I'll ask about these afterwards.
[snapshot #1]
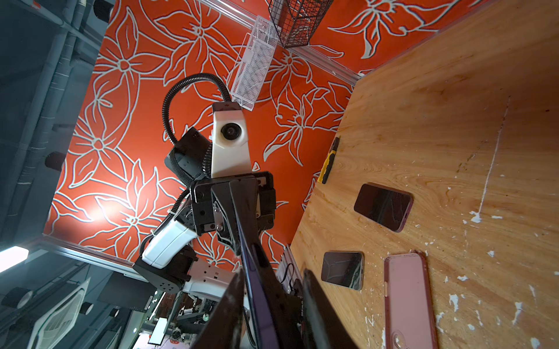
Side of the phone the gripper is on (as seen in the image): left
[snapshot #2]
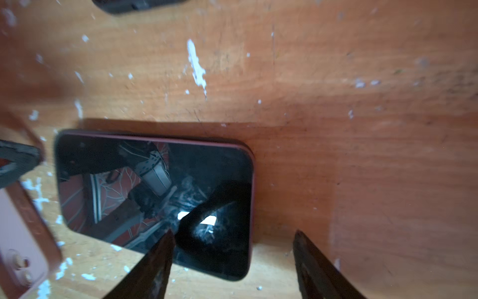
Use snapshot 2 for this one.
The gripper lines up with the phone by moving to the left.
